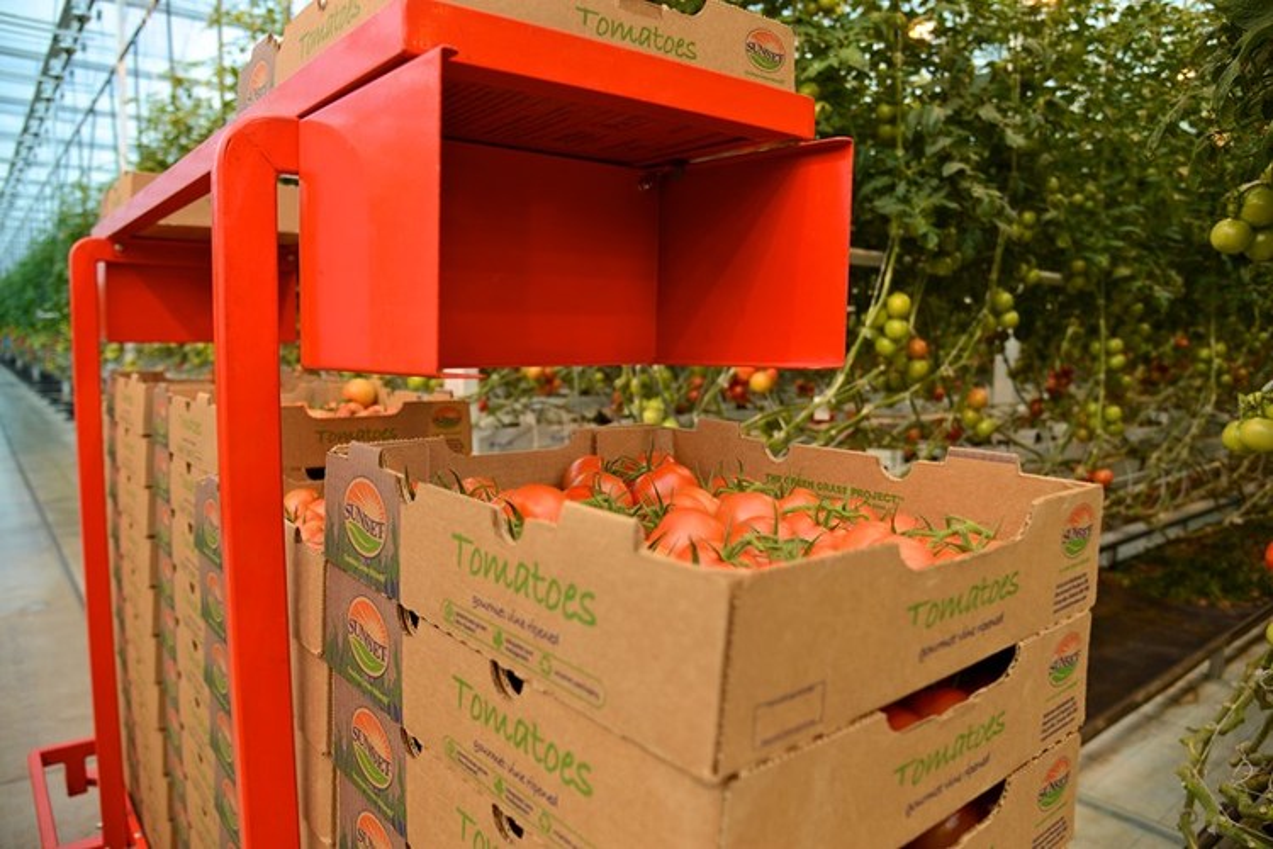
Depth of the ripe red tomato at (x=686, y=534) from the viewer in centimeters? Round it. Answer: about 99 cm
Checking: how far is the spot at pixel (x=667, y=194) from my camera right now in centimeters? Round it. Answer: about 128 cm
What is the depth value of the spot at pixel (x=579, y=705) in centimeters? Round it. Answer: about 78 cm
What's the distance to the spot at pixel (x=683, y=613) from the camera position in centimeters? Round it. Answer: about 71 cm
